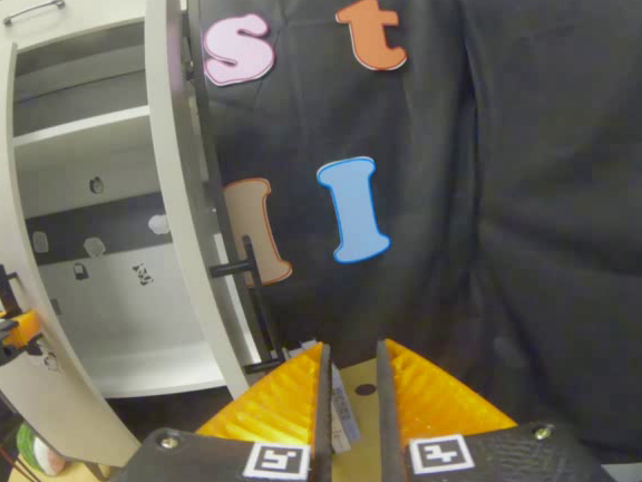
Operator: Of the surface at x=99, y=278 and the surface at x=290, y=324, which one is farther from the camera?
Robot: The surface at x=290, y=324.
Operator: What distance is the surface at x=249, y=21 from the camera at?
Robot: Around 31.3 inches.
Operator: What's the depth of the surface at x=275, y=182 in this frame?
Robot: Around 35.9 inches.
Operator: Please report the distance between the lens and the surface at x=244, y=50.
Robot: Around 31.9 inches.
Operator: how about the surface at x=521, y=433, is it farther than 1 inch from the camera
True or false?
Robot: True.
